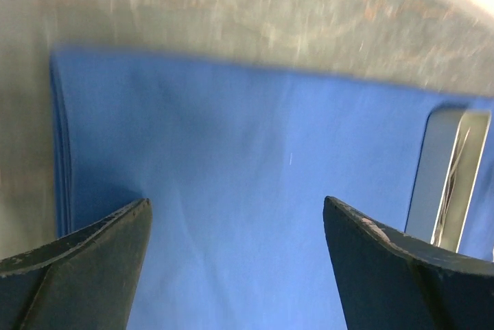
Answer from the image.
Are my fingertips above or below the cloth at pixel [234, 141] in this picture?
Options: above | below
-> below
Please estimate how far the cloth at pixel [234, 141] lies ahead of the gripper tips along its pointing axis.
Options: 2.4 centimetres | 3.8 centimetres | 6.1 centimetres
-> 3.8 centimetres
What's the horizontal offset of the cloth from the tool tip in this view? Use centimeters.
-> 0.1 centimetres to the left
